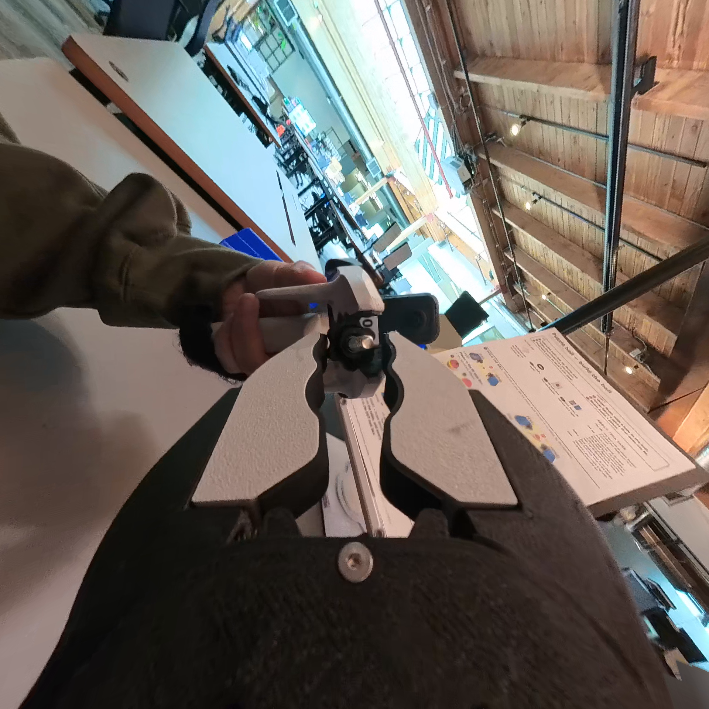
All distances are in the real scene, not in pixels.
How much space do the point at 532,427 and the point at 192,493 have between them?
483 mm

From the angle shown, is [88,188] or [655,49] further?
[655,49]

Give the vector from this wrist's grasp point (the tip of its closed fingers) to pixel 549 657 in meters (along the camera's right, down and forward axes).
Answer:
(0.026, 0.049, -0.104)

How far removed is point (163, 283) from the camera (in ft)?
0.727

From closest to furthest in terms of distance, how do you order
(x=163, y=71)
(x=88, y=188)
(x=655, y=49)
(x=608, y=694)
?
(x=608, y=694) → (x=88, y=188) → (x=163, y=71) → (x=655, y=49)

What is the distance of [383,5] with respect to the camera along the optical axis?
4410 millimetres

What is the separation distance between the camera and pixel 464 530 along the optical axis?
0.062 m

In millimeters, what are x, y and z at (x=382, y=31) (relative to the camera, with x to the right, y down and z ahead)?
(431, -5057, 4664)

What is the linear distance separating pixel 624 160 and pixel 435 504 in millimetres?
3872

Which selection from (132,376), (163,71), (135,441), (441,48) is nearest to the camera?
(135,441)

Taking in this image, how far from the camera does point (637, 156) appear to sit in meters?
2.901

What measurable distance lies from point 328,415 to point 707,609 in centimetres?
722.2

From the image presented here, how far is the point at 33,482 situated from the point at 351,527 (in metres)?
0.400

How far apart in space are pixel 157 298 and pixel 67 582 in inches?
7.84

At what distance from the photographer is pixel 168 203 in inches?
9.30

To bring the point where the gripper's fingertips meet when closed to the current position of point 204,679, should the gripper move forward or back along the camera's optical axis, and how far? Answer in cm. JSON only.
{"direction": "back", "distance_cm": 10.6}

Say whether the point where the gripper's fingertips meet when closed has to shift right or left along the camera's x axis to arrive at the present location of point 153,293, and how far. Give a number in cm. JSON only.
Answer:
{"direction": "left", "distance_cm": 15.0}

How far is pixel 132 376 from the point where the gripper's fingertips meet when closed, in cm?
29.2

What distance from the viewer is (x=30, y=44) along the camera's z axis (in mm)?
1704

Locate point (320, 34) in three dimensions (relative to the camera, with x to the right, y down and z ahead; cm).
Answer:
(-53.0, -502.6, 466.7)

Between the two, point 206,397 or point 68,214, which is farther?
point 206,397

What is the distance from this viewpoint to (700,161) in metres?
2.436

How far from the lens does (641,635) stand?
45 mm

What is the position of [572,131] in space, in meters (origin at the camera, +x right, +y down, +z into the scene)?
(2.468, -2.522, 3.361)

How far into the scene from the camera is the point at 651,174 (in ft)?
9.458

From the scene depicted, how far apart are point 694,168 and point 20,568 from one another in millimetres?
4219

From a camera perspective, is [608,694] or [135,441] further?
[135,441]
